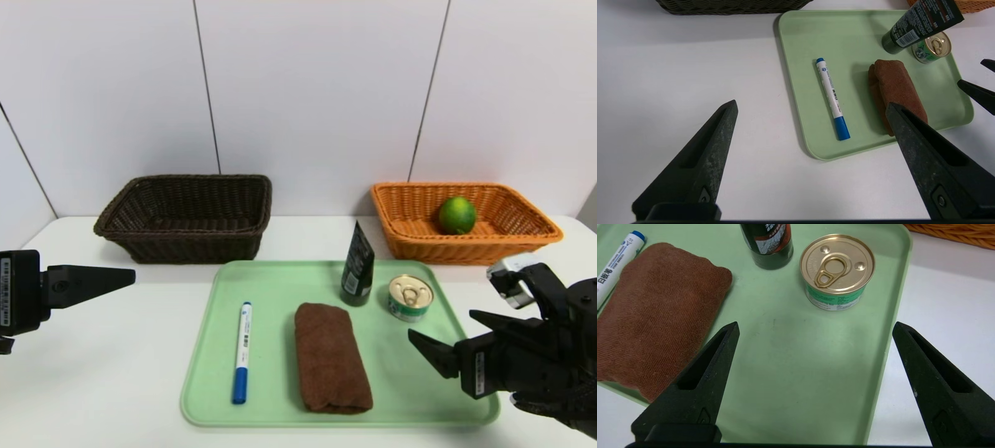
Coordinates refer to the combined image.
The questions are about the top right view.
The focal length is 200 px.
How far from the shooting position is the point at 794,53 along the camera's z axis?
1.146ft

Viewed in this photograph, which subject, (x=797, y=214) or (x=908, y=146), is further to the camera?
(x=797, y=214)

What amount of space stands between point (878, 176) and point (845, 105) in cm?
13.3

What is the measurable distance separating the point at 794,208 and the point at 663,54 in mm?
297

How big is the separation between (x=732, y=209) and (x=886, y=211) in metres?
0.24

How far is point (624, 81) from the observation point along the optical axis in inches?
10.69

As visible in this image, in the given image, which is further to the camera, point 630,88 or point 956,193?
point 630,88

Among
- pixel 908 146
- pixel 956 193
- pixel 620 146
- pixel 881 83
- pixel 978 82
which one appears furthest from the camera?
pixel 978 82

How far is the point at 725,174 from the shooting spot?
0.28 m

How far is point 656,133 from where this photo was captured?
0.27 meters

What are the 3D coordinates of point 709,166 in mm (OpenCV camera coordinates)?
(-35, 22, 81)

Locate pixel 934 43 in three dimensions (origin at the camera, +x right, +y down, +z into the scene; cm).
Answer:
(27.7, -14.1, 39.7)

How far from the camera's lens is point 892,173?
34.6cm

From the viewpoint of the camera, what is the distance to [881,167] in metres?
0.34

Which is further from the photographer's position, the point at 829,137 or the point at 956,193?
the point at 829,137

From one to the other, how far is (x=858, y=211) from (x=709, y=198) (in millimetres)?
293

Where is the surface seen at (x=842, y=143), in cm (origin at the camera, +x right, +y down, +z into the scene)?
(7.8, 5.0, 33.1)

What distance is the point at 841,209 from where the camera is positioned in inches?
12.06

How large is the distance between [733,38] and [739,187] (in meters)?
0.23

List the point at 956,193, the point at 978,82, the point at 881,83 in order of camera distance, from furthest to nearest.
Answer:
the point at 978,82 → the point at 881,83 → the point at 956,193

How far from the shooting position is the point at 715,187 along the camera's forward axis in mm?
88

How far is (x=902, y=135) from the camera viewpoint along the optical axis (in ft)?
0.35

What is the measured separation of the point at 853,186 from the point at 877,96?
155mm
